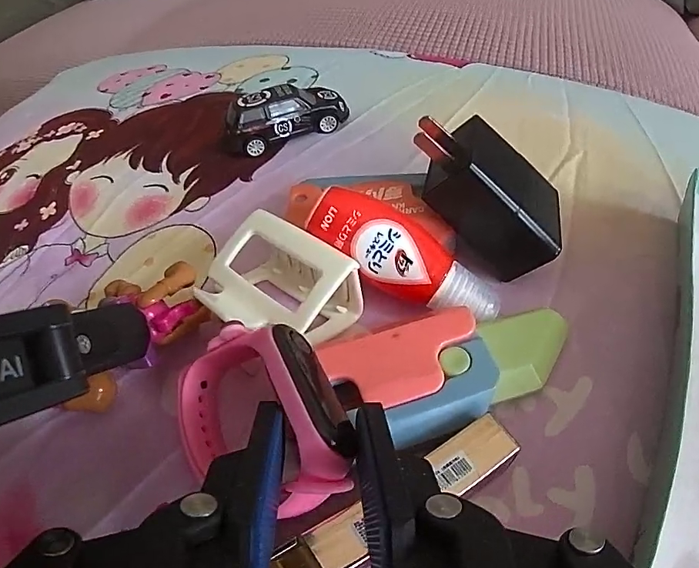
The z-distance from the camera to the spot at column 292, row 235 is 6.6 inches.
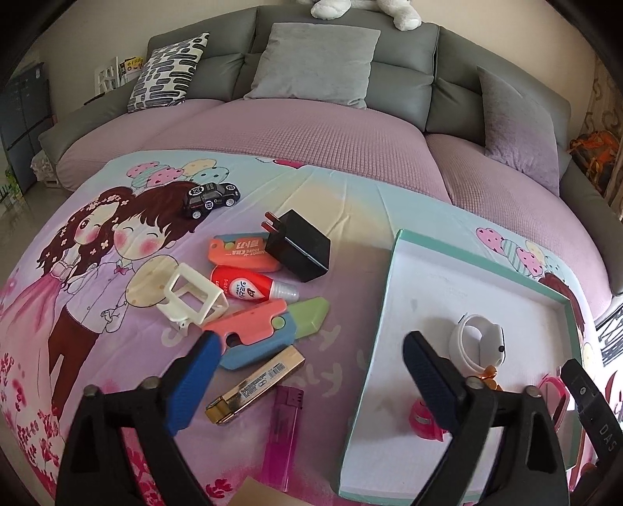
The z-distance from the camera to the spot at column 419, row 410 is 5.0 inches.
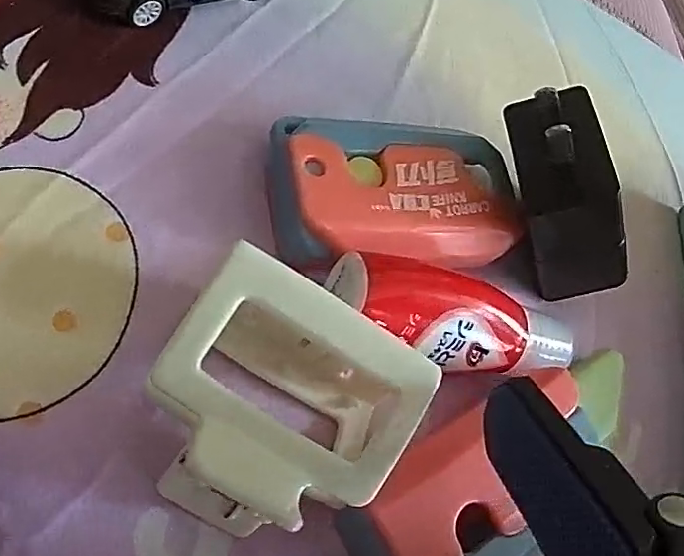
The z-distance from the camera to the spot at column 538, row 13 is 10.4 inches.
